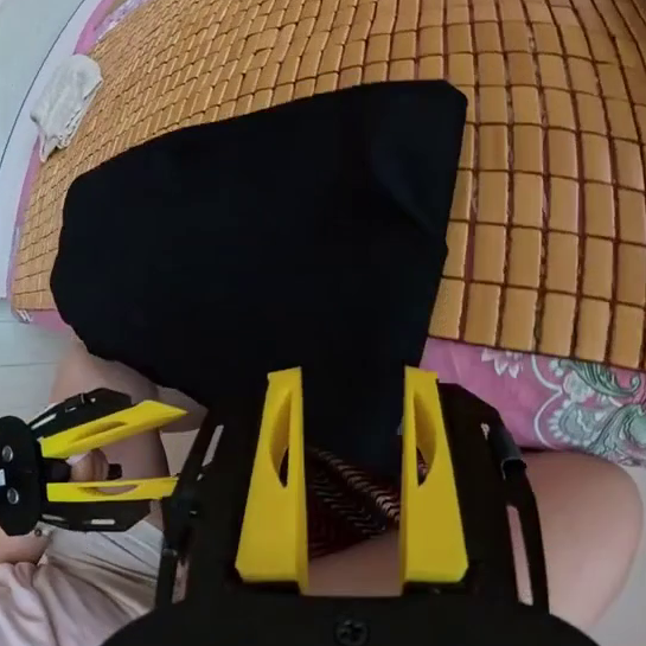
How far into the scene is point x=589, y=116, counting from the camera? 17.2cm
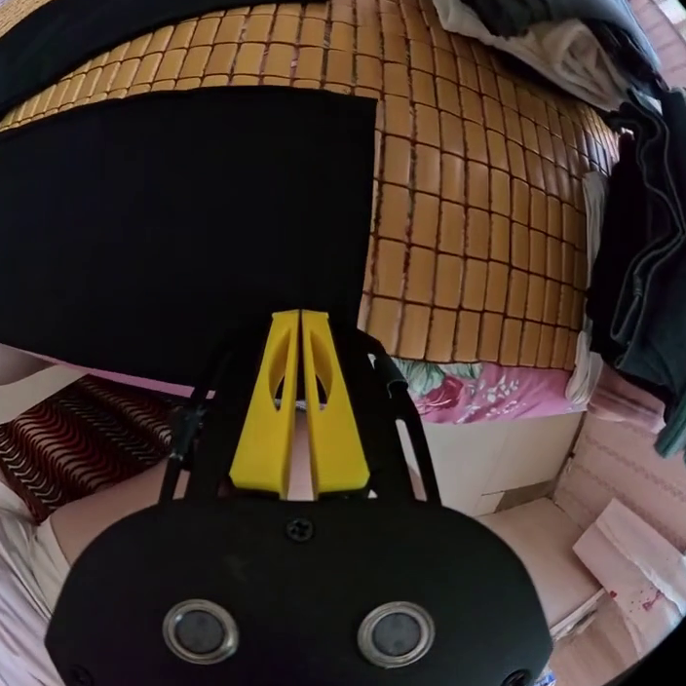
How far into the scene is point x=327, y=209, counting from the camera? 17.5cm
